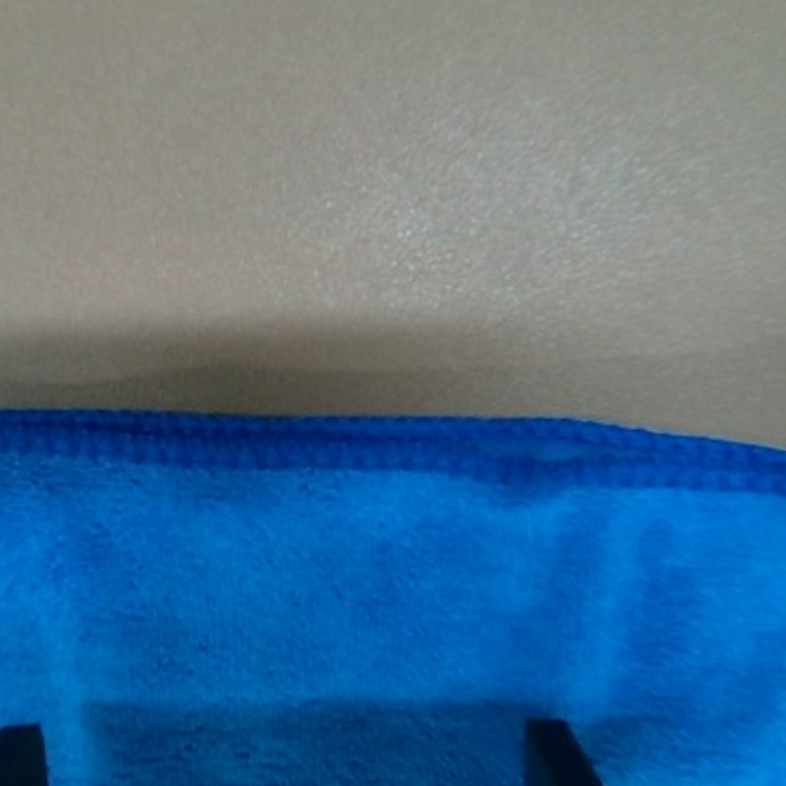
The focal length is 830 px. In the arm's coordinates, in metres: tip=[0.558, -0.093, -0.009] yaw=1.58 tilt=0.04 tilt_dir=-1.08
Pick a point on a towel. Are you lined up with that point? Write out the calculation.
Towel: at (280, 637)
Spot straight below the gripper: (286, 739)
Gap right in the picture ≈ 0.000 m
Gap up in the picture ≈ 0.025 m
Picture right, in the arm's axes = (cos(yaw), sin(yaw)) = (cos(1.58), sin(1.58)) = (-0.009, 1.000)
Picture up, in the arm's axes = (-sin(yaw), cos(yaw)) = (-1.000, -0.009)
Move = gap right × picture right + gap up × picture up = 0.000 × (-0.009, 1.000) + 0.025 × (-1.000, -0.009) = (-0.025, 0.000) m
Goal = tip + move = (0.558, -0.093) + (-0.025, 0.000) = (0.533, -0.093) m
Length of the move = √((-0.025)² + 0.000²) = 0.025 m
Lined up (within 0.02 m)? 0.025 ≥ 0.02, so no
